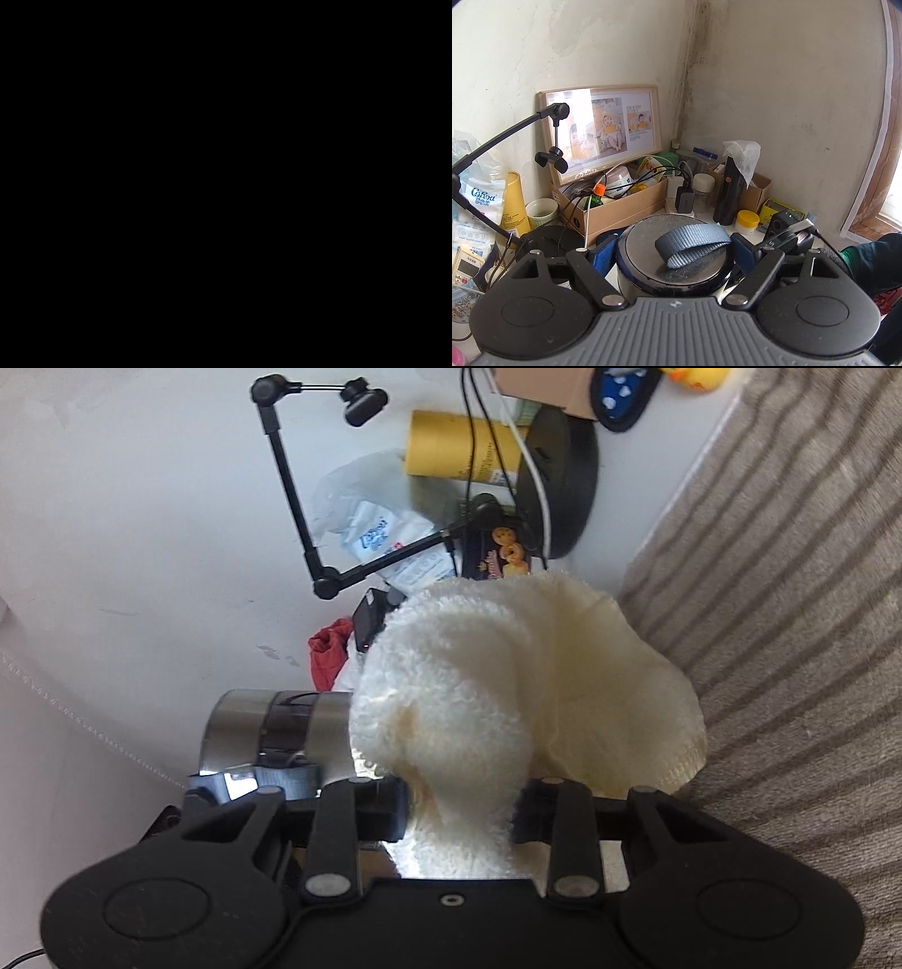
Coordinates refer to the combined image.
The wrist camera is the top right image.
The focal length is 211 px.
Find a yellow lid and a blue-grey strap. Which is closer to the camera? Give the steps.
Yellow lid: at (748, 221), depth ~ 55.4 cm
Blue-grey strap: at (691, 244), depth ~ 10.4 cm
Depths: 10.4 < 55.4
Closer to the camera: blue-grey strap
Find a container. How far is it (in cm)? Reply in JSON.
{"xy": [644, 248], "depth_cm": 11.2}
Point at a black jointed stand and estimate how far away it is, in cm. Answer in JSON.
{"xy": [497, 140], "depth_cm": 21.0}
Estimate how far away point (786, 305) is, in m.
0.053
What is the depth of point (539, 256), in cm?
7.9
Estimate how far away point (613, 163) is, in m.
0.564
